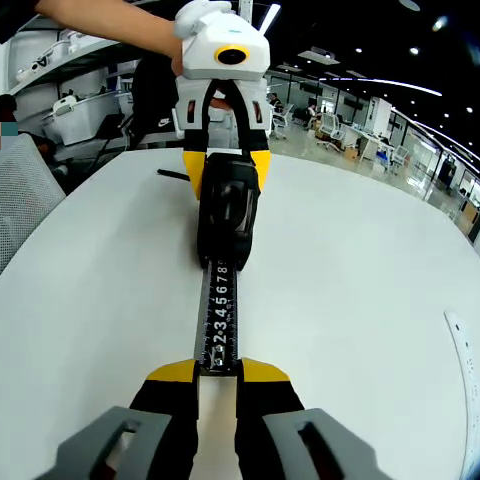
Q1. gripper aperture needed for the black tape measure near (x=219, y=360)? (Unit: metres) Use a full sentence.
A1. Measured across, the black tape measure near (x=219, y=360) comes to 0.020 m.

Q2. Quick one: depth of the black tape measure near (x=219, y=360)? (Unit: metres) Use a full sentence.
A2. The estimated depth of the black tape measure near (x=219, y=360) from the camera is 0.113 m.

